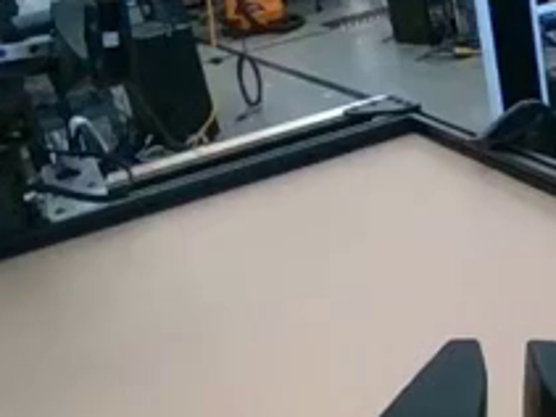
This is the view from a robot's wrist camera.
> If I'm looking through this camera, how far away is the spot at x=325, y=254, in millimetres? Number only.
581
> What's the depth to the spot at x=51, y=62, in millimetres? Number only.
586
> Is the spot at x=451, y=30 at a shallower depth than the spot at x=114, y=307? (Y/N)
N
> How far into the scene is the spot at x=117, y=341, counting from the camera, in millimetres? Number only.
533
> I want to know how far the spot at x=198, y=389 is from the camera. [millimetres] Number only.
454
